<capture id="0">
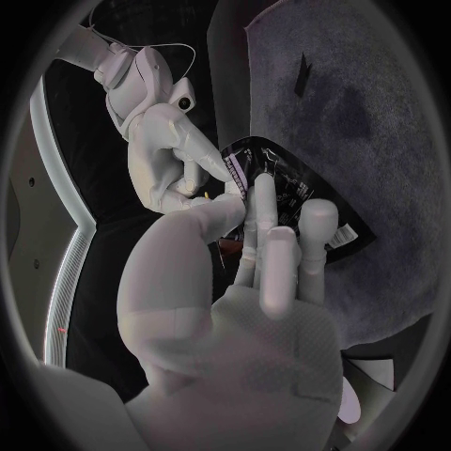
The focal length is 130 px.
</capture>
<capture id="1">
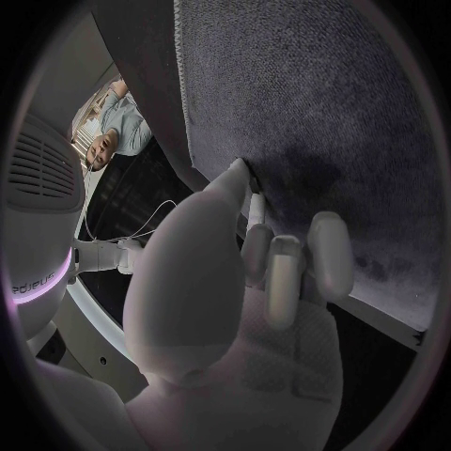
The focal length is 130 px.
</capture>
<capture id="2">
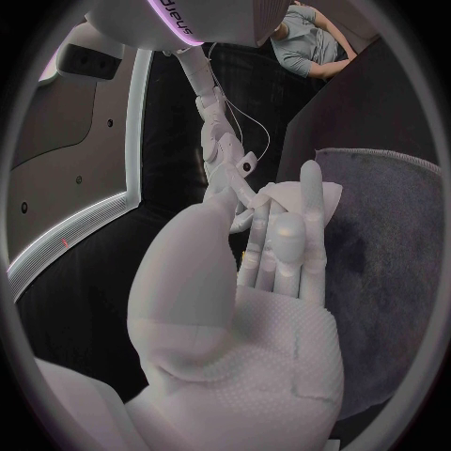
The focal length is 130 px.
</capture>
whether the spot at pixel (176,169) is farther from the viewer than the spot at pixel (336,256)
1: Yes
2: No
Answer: 1
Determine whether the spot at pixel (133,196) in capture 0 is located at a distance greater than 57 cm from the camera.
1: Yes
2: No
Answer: 1
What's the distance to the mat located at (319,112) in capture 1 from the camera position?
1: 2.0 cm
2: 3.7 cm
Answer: 2
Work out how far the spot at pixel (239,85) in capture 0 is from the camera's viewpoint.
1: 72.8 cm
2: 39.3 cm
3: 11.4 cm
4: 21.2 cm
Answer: 4
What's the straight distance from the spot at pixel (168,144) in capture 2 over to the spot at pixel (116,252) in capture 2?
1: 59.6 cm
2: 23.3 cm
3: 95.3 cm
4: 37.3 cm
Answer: 3
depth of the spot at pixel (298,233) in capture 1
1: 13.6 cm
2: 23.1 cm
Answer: 1
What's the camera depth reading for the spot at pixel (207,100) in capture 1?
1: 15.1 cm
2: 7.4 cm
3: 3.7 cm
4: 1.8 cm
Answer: 2
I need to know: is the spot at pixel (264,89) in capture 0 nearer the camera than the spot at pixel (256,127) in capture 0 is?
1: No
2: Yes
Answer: 2
